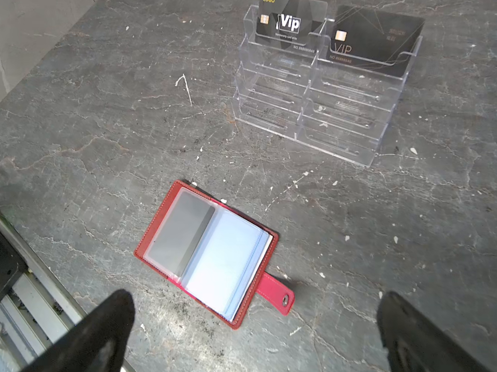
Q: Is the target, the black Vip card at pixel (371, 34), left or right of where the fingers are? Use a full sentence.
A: Measured against the claw, the black Vip card at pixel (371, 34) lies right.
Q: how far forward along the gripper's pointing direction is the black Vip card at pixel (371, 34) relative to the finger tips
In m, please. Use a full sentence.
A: Moving straight along its axis, the tool tip reaches the level of the black Vip card at pixel (371, 34) after 0.234 metres.
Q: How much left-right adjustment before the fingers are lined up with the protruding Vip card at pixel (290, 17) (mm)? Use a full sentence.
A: The TCP must translate sideways to align with the protruding Vip card at pixel (290, 17), by 44 millimetres right.
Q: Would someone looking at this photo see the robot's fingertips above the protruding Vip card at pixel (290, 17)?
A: No.
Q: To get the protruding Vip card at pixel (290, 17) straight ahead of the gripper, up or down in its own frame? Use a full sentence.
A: To aim directly at the protruding Vip card at pixel (290, 17), the end effector must shift, in its own frame, up.
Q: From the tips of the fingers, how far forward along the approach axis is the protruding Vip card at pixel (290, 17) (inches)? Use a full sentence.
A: Only counting the approach direction, the protruding Vip card at pixel (290, 17) is forward of the fingertip plane by 11.0 inches.
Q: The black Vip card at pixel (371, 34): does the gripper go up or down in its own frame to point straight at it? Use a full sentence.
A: For pointing at the black Vip card at pixel (371, 34), the required vertical shift in the gripper frame is up.
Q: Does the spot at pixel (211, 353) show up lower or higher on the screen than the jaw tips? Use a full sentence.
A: In the image, the spot at pixel (211, 353) appears lower than the jaw tips.
